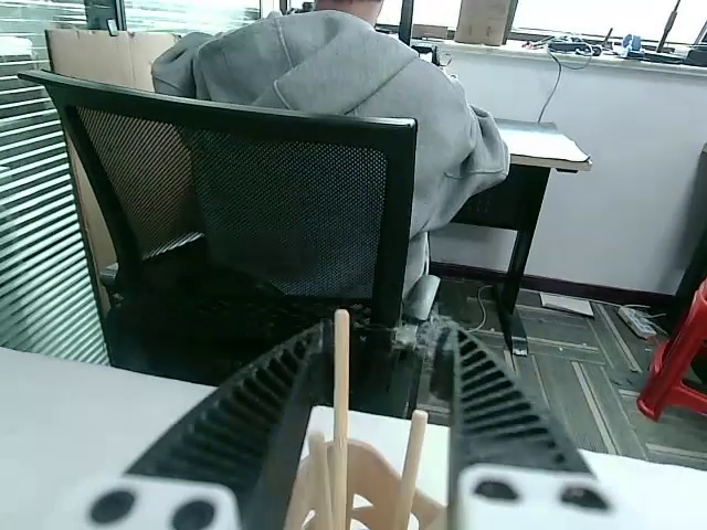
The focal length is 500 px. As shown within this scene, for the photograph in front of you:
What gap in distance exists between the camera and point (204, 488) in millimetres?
76

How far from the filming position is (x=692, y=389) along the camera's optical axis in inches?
59.34

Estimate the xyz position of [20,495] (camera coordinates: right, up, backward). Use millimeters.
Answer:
(-237, -173, -362)

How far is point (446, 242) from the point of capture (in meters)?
2.173

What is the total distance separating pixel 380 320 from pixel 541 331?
4.756 ft

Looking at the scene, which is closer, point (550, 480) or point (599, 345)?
point (550, 480)

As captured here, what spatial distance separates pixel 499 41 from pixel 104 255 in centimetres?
149.7

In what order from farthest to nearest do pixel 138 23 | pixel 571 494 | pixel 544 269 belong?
1. pixel 544 269
2. pixel 138 23
3. pixel 571 494

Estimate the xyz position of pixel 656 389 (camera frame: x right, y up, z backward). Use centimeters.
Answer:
(92.6, -39.5, -150.8)

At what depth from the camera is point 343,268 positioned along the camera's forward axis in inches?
26.04

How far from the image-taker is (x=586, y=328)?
6.386 ft

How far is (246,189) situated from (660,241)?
1.884 m

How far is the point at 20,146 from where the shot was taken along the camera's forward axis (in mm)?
833

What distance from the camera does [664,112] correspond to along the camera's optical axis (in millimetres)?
1759

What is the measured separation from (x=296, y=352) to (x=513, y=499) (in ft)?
0.191

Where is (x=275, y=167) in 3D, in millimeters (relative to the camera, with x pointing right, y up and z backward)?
(-86, 108, -599)

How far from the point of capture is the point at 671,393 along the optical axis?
58.27 inches

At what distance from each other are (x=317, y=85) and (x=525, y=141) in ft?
3.429

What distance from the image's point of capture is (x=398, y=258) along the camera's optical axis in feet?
1.989

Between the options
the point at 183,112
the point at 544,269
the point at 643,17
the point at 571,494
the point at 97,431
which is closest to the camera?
the point at 571,494

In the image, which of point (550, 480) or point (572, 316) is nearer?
point (550, 480)

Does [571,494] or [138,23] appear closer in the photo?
[571,494]

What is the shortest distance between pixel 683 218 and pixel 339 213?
5.939 feet
